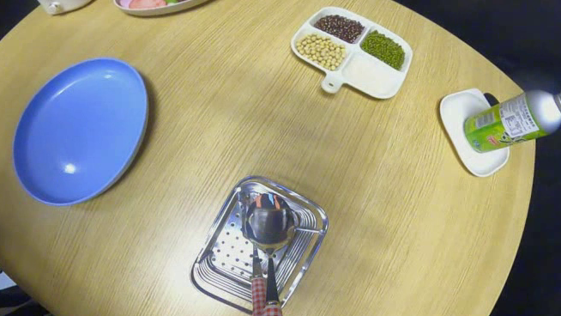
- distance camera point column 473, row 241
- About 0.304 meters.
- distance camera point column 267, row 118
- About 0.321 meters.
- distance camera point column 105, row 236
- About 0.256 meters.
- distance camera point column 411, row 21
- About 0.413 meters.
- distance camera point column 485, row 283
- About 0.288 meters.
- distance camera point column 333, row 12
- About 0.379 meters.
